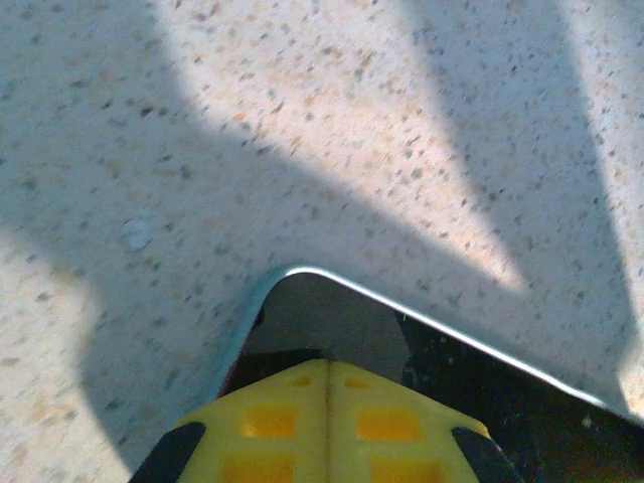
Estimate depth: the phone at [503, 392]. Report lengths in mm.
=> About 119 millimetres
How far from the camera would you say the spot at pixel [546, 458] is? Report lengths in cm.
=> About 12.2 centimetres
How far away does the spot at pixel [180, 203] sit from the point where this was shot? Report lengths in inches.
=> About 4.0 inches
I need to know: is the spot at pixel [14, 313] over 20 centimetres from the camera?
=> Nope
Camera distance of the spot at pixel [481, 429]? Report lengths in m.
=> About 0.064 metres
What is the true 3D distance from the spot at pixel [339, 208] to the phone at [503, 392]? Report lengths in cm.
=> About 7.5 centimetres
